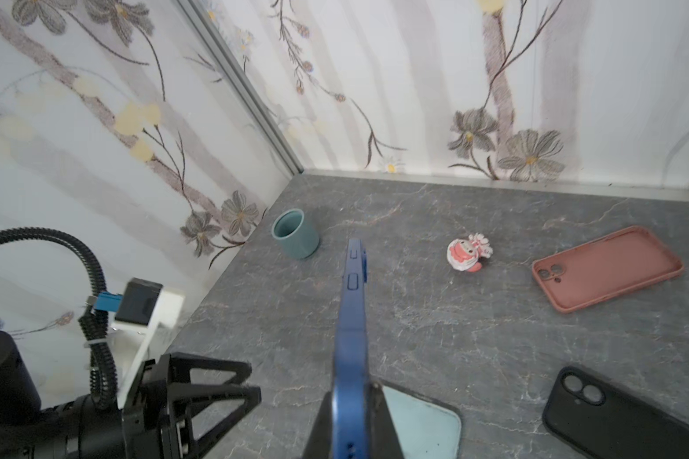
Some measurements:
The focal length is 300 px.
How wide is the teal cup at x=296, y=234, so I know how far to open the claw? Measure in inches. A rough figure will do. roughly 4 inches
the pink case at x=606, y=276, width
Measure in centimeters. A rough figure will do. roughly 8 centimeters
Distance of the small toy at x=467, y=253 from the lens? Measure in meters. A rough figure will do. roughly 0.44 meters
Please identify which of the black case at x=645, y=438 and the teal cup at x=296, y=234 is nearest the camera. the black case
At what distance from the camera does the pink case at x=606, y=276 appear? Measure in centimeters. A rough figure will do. roughly 39 centimeters
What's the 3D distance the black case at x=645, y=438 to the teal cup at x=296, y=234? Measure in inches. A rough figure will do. roughly 21 inches
